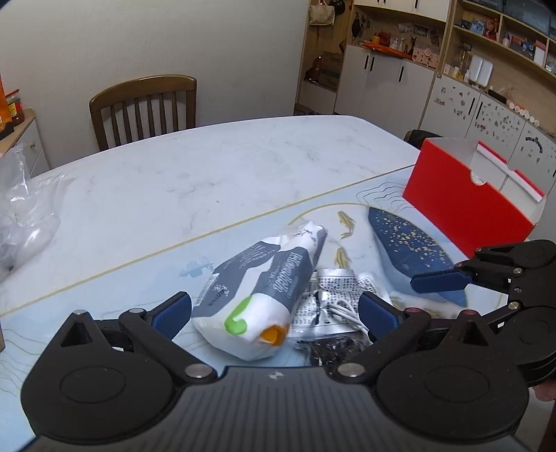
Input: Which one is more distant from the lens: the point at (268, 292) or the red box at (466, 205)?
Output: My answer is the red box.
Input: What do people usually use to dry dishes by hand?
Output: A dish towel
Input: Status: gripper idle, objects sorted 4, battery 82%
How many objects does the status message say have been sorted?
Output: The status message says 4 objects have been sorted.
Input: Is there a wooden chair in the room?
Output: Yes, there is.
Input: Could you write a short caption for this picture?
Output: A black gripper reaches toward a small pile of packets on a white table in a room with cabinets.
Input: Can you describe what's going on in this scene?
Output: A black gripper is held over a pale table where a few crumpled, packet-like items lie close together. A red box sits on the right side of the table, and a wooden chair stands on the far side. Cabinets and cluttered shelves fill the back of the room.
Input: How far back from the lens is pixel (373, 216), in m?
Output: Approximately 0.346 metres.
